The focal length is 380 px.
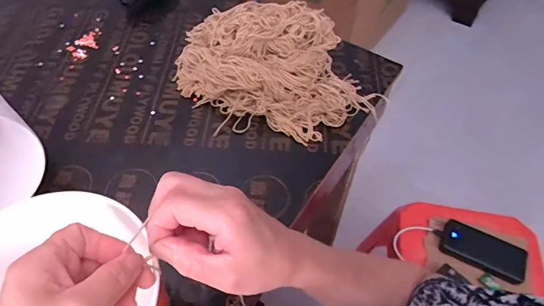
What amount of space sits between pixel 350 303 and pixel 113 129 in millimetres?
383

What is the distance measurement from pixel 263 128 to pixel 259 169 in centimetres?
7.4

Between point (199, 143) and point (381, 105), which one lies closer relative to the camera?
point (199, 143)

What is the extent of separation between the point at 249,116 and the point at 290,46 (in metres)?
0.117

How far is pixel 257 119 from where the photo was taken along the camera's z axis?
0.533 m

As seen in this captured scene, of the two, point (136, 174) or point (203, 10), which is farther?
point (203, 10)

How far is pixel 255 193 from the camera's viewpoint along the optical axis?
470mm

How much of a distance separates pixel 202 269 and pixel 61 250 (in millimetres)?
88

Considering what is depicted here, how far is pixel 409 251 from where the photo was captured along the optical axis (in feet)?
2.547

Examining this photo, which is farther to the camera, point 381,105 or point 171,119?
point 381,105

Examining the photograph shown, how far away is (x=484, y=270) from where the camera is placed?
0.739m

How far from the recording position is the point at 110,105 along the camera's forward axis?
0.554 meters

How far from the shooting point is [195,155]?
0.500 m

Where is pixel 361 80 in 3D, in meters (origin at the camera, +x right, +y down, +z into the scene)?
(0.139, -0.113, 0.585)

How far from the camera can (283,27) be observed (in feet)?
1.790

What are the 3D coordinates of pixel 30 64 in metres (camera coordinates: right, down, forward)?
(-0.387, -0.141, 0.604)

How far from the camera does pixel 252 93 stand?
524 millimetres

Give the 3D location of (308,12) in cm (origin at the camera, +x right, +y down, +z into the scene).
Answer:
(5.3, -20.2, 54.4)

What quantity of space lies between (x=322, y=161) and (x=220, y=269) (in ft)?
0.879

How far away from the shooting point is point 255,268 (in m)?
0.261

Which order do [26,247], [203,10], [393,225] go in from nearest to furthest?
[26,247], [203,10], [393,225]

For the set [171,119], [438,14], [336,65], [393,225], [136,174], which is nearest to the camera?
[136,174]

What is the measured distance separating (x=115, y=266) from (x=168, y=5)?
586mm
